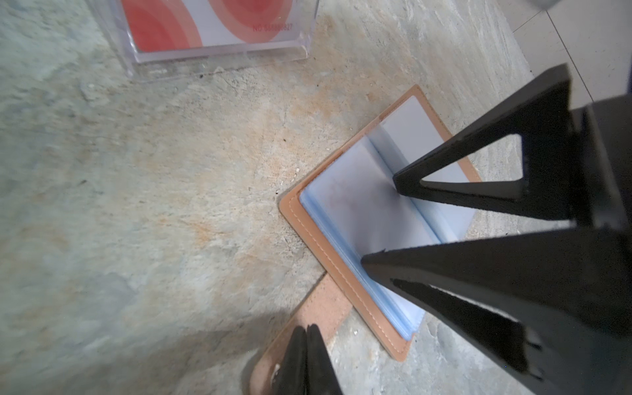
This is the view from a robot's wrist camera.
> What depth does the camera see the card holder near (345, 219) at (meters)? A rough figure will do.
0.12m
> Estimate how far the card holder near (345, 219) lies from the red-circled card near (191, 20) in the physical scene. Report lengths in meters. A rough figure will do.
0.11m
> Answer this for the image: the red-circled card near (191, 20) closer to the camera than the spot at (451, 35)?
yes
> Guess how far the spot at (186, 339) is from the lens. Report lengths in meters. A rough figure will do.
0.08m
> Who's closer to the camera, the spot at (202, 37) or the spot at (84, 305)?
the spot at (84, 305)
